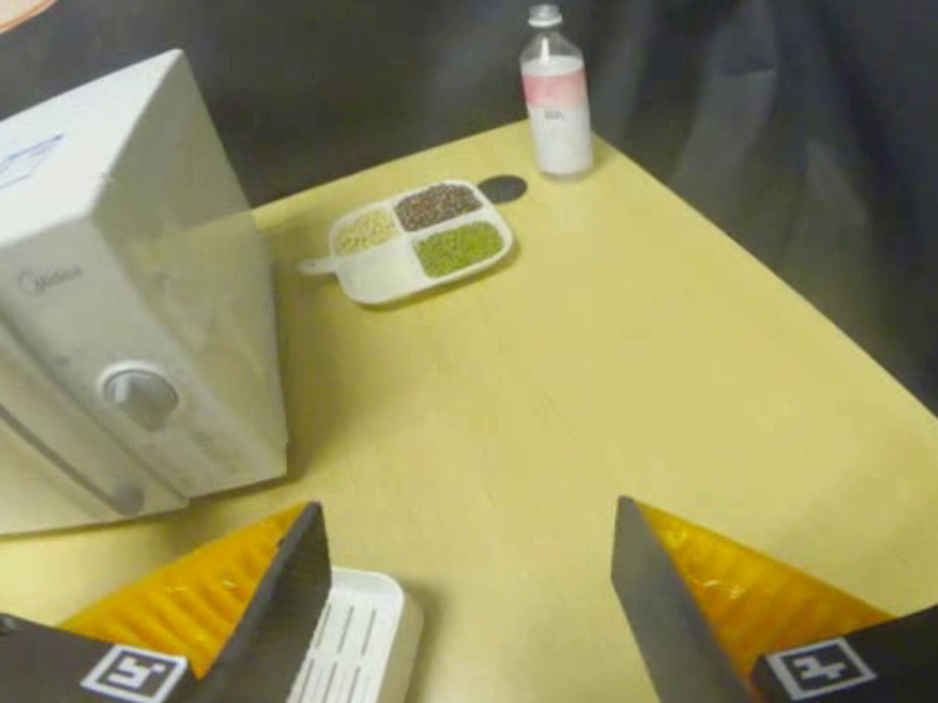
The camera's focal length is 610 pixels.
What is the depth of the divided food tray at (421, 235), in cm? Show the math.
Actual span ≈ 17.8 cm
Opposite edges: (314, 274), (499, 214)
Span in pixels = sqrt((499 - 314)^2 + (274 - 214)^2) = 194 px
Distance from the camera = focal length * actual span / span in pixels = 610 * 17.8 / 194 = 56.0 cm
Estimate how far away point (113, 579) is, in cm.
31.2
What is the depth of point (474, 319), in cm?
46.6
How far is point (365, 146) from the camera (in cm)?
67.3
